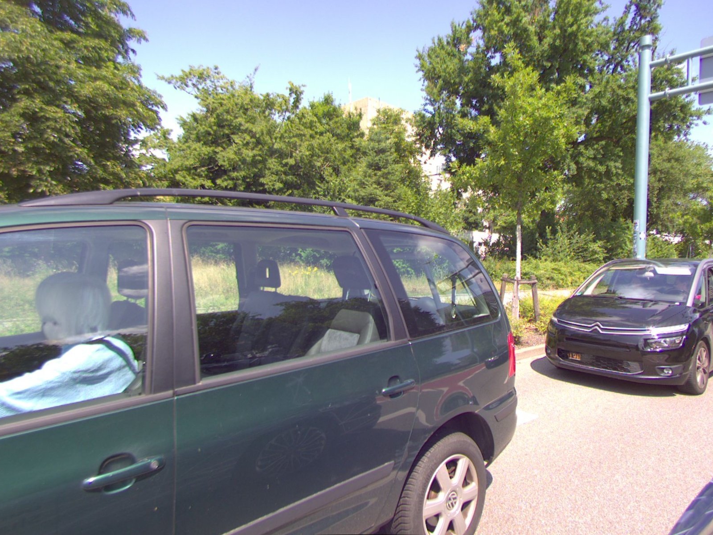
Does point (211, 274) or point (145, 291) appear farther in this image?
point (145, 291)

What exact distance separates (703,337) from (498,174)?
14.2 feet

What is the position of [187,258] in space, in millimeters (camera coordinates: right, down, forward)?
(-627, -33, 1659)

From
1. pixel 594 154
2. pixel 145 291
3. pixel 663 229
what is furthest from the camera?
pixel 663 229

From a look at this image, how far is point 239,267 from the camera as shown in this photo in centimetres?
171

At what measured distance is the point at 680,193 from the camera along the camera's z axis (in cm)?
3236

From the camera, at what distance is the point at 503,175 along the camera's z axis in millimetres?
8556

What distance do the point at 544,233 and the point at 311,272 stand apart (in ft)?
87.8

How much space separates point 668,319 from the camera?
5.07 m

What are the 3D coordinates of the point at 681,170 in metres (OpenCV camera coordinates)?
(22.91, -6.60, 30.55)

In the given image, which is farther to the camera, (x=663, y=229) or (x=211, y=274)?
(x=663, y=229)

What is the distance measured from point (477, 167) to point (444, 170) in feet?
2.60

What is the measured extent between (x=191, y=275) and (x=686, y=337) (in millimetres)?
5573

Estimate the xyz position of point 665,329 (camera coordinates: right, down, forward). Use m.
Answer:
(3.60, 0.70, 5.08)

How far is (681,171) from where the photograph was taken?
30.5 metres

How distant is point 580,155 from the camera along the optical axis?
75.0 ft

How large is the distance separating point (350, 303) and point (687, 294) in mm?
4953

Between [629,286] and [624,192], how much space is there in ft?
101

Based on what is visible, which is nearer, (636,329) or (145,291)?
(145,291)

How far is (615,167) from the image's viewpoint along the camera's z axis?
22.3 m

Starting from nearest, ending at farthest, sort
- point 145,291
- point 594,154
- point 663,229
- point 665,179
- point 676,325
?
1. point 145,291
2. point 676,325
3. point 594,154
4. point 665,179
5. point 663,229

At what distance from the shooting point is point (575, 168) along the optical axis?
25649 millimetres

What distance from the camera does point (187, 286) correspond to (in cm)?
178
